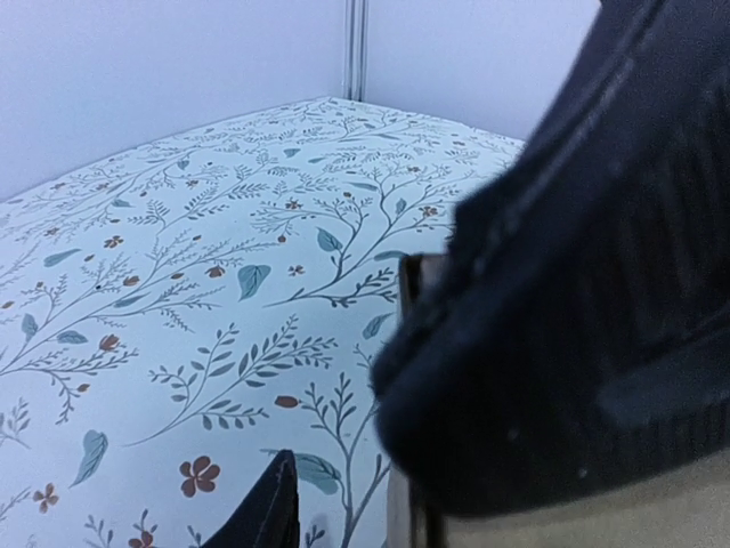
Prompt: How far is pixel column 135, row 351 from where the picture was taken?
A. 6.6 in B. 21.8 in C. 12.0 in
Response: A.

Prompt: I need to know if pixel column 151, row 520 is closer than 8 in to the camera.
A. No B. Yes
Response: B.

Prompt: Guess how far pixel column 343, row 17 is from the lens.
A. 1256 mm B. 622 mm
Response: B.

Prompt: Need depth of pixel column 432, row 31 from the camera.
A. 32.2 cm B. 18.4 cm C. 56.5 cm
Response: C.

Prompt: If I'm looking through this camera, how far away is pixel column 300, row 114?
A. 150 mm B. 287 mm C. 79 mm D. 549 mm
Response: D.

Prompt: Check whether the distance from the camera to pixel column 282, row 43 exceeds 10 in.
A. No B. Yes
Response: B.

